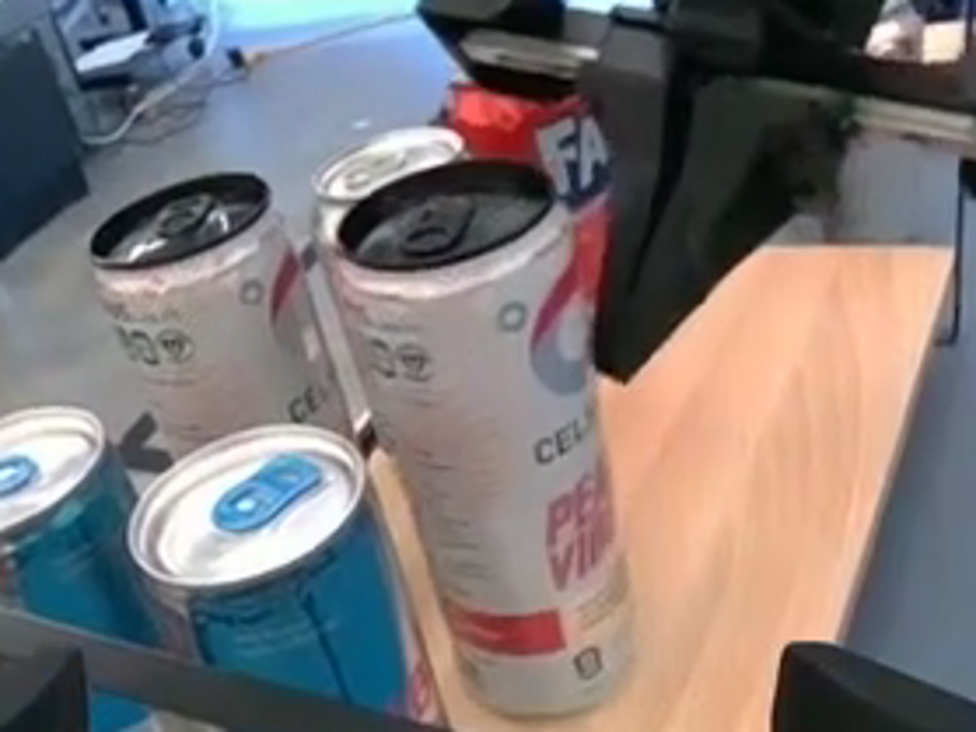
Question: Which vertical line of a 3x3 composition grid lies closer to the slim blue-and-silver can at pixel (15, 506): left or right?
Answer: left

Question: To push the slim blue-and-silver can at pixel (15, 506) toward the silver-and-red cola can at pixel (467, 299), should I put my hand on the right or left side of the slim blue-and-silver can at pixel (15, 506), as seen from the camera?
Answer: left

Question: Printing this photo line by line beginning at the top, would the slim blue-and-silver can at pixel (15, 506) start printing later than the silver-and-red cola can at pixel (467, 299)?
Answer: yes

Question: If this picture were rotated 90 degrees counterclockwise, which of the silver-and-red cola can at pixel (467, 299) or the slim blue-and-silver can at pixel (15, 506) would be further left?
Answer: the silver-and-red cola can

